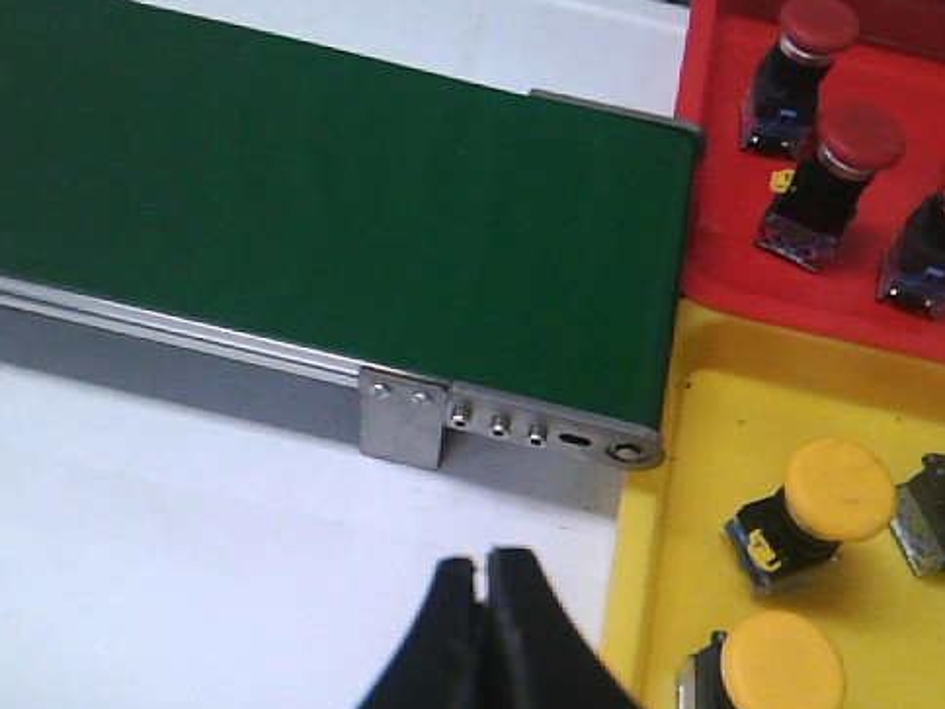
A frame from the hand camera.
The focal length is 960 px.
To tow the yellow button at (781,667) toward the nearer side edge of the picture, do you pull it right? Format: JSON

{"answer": "yes"}

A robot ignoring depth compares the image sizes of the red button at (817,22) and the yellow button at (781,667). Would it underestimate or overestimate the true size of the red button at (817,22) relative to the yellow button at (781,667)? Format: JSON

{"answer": "underestimate"}

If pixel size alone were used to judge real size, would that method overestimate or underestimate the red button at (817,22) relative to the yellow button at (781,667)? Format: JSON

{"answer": "underestimate"}

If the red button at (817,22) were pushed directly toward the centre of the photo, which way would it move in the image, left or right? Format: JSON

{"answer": "left"}

